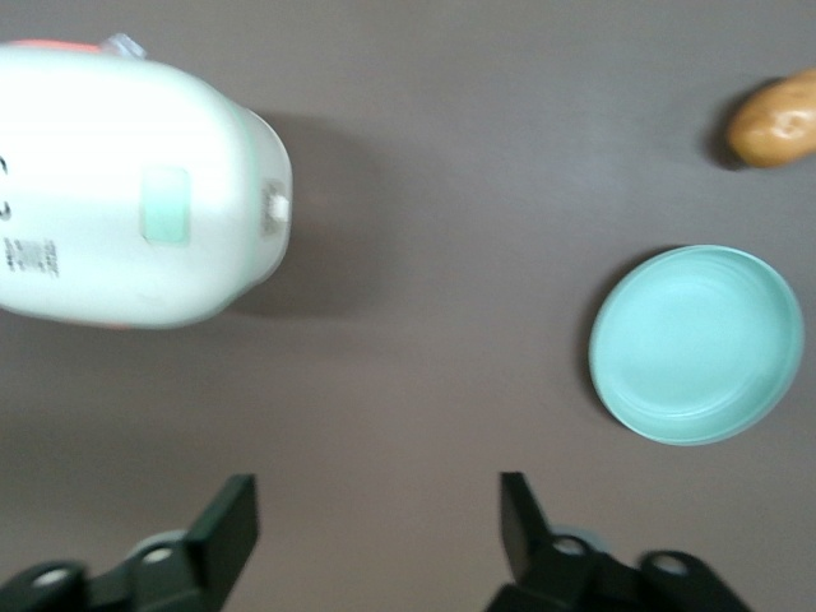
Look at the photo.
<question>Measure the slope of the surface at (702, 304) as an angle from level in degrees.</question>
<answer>1</answer>
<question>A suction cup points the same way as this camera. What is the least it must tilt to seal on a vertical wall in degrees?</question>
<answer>78</answer>
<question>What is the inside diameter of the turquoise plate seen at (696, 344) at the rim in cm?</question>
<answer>19.0</answer>
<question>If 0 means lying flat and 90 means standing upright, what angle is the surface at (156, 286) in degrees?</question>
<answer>20</answer>
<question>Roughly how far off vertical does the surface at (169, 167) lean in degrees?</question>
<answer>82</answer>
